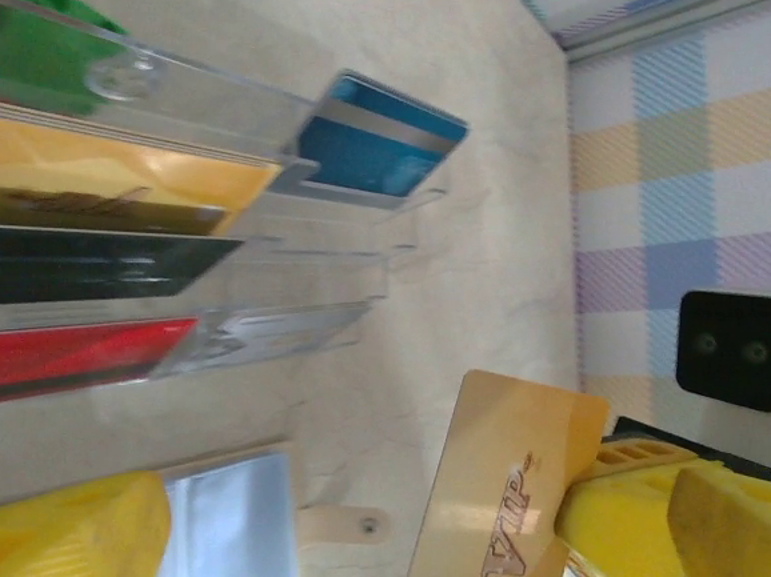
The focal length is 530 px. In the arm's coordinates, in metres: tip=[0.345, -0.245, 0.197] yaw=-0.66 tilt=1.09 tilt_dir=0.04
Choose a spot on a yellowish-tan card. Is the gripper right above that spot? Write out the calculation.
Yellowish-tan card: at (490, 556)
Spot straight below the gripper: (20, 442)
Error right in the image ~ 0.044 m
Error up in the image ~ -0.022 m
Image right, in the arm's axes = (cos(yaw), sin(yaw)) = (cos(-0.66), sin(-0.66)) = (0.790, -0.613)
Image up, in the arm's axes = (-sin(yaw), cos(yaw)) = (0.613, 0.790)
Move = error right * image right + error up * image up = 0.044 * (0.790, -0.613) + (-0.022) * (0.613, 0.790) = (0.021, -0.044) m
Target = tip + move = (0.345, -0.245) + (0.021, -0.044) = (0.366, -0.289) m
Distance to move = sqrt(0.021**2 + (-0.044)**2) = 0.049 m
Lined up (within 0.02 m)? 0.049 >= 0.02, so no
